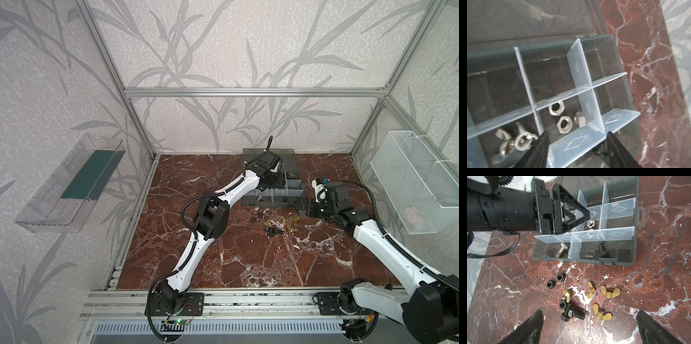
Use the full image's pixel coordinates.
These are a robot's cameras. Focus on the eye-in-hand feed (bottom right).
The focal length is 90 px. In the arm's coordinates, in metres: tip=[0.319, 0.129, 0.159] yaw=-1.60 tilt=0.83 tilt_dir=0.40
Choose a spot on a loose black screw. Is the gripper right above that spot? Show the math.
Loose black screw: at (577, 314)
Where the gripper would land: (613, 299)
Error right in the image ≈ -0.090 m
Error up in the image ≈ -0.035 m
Image right, in the arm's axes = (cos(yaw), sin(yaw)) = (cos(-1.60), sin(-1.60)) = (-0.029, -1.000)
Image up, in the arm's axes = (-sin(yaw), cos(yaw)) = (1.000, -0.029)
Move = error right * image right + error up * image up = -0.090 * (-0.029, -1.000) + (-0.035) * (1.000, -0.029) = (-0.032, 0.091) m
Goal = tip + move = (0.319, 0.129) + (-0.032, 0.091) = (0.287, 0.220) m
Distance to move = sqrt((-0.032)^2 + 0.091^2) = 0.096 m
Lined up (within 0.02 m)? 0.096 >= 0.02, so no
